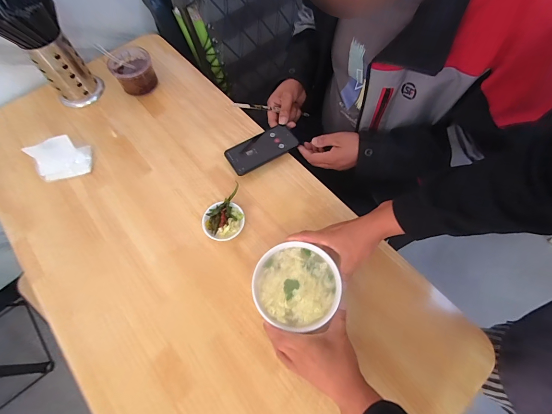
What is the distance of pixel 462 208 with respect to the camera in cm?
40.0

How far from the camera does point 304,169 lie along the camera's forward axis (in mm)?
686

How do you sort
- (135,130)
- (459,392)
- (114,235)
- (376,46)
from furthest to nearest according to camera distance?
(135,130)
(114,235)
(376,46)
(459,392)

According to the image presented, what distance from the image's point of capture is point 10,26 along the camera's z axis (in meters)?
0.596

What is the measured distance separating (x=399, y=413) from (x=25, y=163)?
917 mm

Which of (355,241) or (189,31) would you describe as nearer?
(355,241)

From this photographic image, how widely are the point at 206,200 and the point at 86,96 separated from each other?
491mm

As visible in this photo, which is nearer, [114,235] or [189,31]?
[114,235]

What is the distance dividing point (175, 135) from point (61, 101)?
349mm

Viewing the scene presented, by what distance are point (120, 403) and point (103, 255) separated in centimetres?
27.3

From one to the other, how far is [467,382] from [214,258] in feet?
1.624

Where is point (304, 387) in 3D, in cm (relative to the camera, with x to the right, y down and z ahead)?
(4.7, 30.3, 49.8)

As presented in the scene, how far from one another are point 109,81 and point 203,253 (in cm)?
62.1

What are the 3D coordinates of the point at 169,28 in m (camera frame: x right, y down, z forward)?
(-0.339, -0.570, 0.936)

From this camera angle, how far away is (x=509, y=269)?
1154 millimetres

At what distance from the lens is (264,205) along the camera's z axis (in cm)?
65.0

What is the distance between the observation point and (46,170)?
0.674m

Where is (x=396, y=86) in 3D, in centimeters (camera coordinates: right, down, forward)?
(22.7, -22.8, 55.6)

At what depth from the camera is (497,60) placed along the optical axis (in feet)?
1.507

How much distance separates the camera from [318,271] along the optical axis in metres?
0.521

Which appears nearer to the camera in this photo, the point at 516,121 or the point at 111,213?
the point at 516,121

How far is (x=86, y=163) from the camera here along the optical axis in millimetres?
697

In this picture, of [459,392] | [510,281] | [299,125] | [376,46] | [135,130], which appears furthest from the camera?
[510,281]
